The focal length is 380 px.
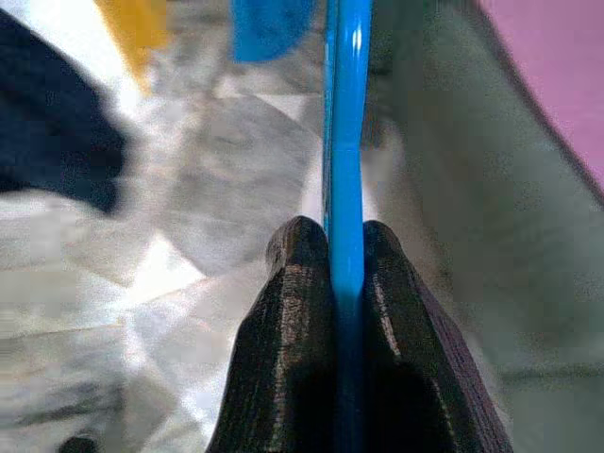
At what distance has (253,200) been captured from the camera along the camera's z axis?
2.862 feet

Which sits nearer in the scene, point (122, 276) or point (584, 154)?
point (584, 154)

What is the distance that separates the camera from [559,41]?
503 mm

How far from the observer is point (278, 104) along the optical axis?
3.324ft

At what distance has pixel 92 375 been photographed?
71.1 cm

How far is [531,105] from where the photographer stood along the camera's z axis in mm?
471

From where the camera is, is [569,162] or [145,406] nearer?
[569,162]

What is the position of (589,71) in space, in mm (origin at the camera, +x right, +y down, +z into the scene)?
(365, -191, 488)

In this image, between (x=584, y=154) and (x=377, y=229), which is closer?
(x=377, y=229)

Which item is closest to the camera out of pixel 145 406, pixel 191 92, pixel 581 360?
pixel 581 360

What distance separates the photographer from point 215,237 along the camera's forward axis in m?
0.832

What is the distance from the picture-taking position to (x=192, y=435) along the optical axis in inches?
26.07

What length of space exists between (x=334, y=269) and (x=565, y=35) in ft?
2.012

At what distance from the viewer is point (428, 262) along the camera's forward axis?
81.8 centimetres

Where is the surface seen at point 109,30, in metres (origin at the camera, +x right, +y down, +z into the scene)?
(-0.428, -0.421, 0.842)

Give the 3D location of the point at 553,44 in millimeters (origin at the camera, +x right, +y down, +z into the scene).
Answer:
(328, -230, 500)

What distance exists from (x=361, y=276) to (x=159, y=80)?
44.56 inches

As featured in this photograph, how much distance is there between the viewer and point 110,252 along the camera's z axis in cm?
82.2

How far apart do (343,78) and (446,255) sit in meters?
0.732

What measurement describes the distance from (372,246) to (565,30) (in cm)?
61.0

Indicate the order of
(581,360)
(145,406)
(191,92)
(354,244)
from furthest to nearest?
(191,92), (145,406), (581,360), (354,244)

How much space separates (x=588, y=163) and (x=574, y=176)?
0.020 meters

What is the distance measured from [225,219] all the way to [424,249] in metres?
0.441
